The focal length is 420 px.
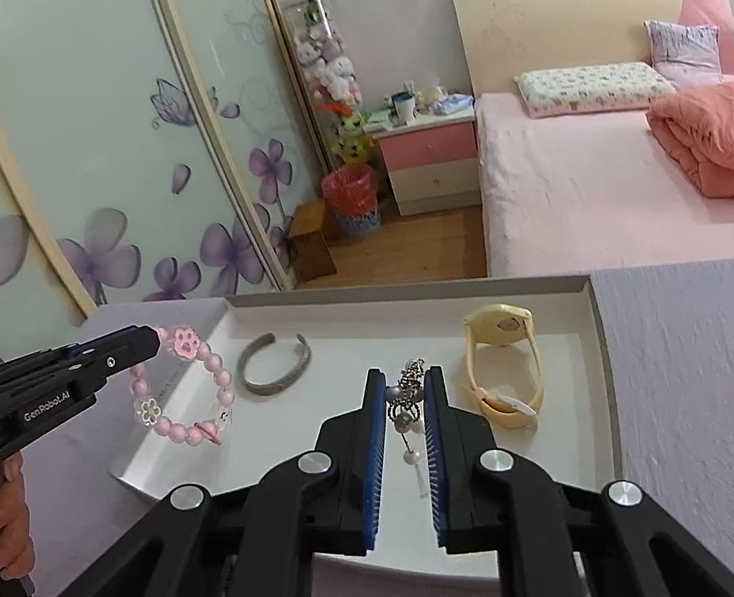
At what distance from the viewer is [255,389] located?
1.046ft

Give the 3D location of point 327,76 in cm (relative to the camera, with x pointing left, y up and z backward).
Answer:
(20.6, 103.4, -175.4)

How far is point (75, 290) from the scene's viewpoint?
81.5cm

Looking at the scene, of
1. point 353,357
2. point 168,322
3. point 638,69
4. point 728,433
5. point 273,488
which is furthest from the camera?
point 638,69

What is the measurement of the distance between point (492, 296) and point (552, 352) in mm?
63

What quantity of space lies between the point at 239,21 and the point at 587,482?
1.995 m

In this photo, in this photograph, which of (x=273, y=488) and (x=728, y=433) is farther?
(x=728, y=433)

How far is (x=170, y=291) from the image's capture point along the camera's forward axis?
3.933ft

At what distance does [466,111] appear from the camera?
66.30 inches

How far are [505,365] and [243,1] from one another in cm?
200.1

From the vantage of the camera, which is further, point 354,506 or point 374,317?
point 374,317

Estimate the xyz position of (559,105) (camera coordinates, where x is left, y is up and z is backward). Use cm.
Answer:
(-73.6, 74.6, -137.1)

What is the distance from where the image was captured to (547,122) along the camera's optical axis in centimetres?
137.3

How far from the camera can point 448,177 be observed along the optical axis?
1852 mm

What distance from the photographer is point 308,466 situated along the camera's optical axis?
0.253 ft

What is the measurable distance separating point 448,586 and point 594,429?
4.79 inches

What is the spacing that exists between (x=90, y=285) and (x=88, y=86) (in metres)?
0.556

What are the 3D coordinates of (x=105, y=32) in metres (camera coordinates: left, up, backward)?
(0.821, 0.775, -0.883)

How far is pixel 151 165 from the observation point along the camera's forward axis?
44.76 inches

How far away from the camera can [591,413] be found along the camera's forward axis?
0.218m

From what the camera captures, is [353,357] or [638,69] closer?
[353,357]

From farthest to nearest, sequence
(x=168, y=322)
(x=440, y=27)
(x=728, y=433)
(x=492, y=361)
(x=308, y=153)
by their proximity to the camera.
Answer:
(x=308, y=153) → (x=440, y=27) → (x=168, y=322) → (x=492, y=361) → (x=728, y=433)

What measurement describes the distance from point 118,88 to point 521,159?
1.282 m
